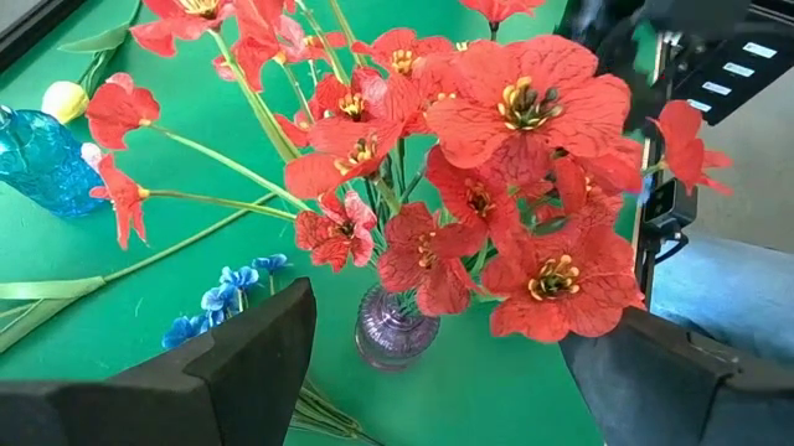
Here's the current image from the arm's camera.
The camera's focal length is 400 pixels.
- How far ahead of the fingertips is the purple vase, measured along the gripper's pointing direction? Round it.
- about 13 centimeters
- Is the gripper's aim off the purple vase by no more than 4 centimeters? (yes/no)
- no
